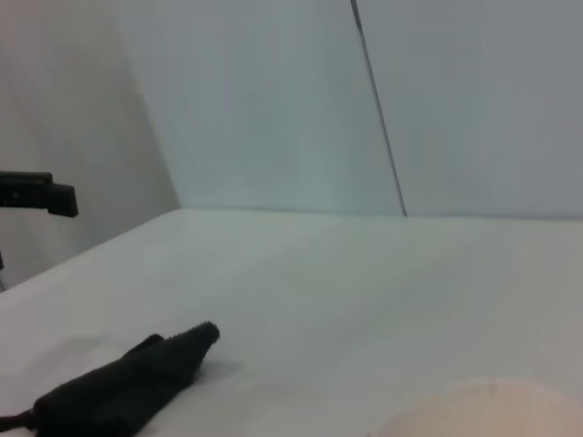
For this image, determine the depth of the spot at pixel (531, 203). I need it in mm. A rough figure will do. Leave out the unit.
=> 580
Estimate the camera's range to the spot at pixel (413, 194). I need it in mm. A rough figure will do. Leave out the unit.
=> 666
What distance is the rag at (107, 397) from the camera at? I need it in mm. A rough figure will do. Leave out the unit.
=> 471
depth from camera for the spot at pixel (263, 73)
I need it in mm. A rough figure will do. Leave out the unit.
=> 746
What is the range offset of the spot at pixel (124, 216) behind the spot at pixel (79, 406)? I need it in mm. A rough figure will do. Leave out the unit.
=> 1058
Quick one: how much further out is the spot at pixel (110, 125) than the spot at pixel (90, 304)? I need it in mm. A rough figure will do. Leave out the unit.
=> 718
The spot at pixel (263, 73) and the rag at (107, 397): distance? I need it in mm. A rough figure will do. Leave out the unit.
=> 395
